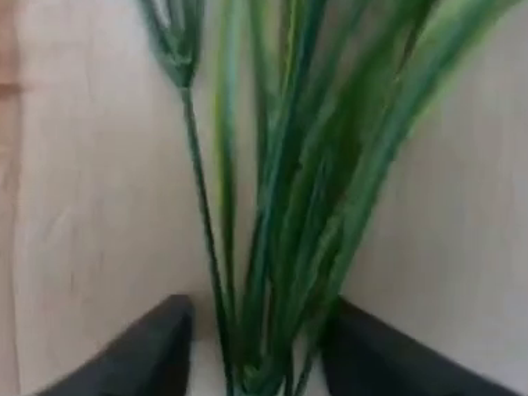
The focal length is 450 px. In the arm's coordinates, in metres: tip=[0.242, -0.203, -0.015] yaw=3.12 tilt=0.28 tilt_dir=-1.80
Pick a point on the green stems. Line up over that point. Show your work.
Green stems: at (256, 303)
Spot straight below the gripper: (260, 315)
Offset right in the picture ≈ -0.001 m
Offset up in the picture ≈ 0.004 m
Picture right, in the arm's axes = (cos(yaw), sin(yaw)) = (cos(3.12), sin(3.12)) = (-1.000, 0.022)
Picture up, in the arm's axes = (-sin(yaw), cos(yaw)) = (-0.022, -1.000)
Move = offset right · picture right + offset up · picture up = -0.001 · (-1.000, 0.022) + 0.004 · (-0.022, -1.000) = (0.001, -0.004) m
Target = tip + move = (0.242, -0.203) + (0.001, -0.004) = (0.243, -0.207) m
Length of the move = √(0.001² + (-0.004)²) = 0.004 m
Lined up before moving (within 0.02 m)? 0.004 < 0.02, so yes
